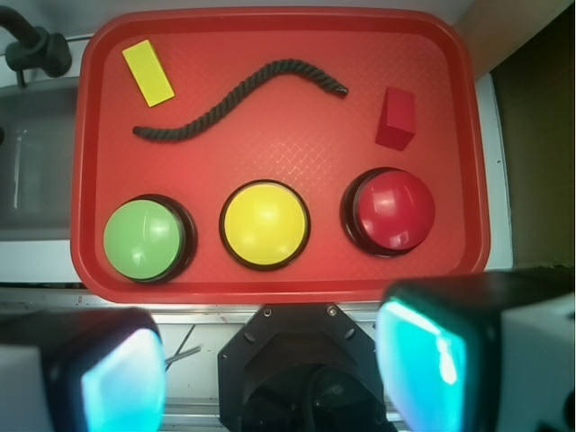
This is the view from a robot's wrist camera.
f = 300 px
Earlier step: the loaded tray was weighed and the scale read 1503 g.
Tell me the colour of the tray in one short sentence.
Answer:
The tray is red.
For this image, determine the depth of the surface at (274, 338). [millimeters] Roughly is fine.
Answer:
259
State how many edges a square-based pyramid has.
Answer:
Eight edges
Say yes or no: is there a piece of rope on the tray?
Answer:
Yes, there is.
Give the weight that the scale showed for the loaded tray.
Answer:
1503 g
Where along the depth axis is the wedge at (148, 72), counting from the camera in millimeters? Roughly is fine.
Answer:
290
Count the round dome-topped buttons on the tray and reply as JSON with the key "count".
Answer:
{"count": 3}
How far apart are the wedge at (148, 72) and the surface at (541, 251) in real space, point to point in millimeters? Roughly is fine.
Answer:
434
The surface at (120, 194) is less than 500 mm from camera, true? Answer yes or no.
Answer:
Yes
